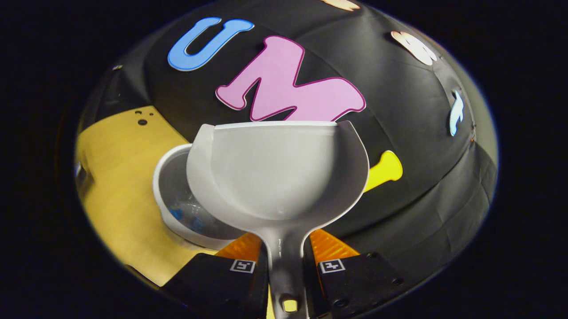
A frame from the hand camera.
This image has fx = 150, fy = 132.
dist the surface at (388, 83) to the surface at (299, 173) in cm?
The distance is about 40.9 cm.
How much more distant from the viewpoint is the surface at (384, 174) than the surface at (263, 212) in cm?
Around 30.1 cm deeper.
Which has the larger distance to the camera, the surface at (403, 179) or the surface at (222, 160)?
Looks like the surface at (403, 179).
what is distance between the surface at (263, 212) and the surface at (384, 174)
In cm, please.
It comes to 51.0 cm.
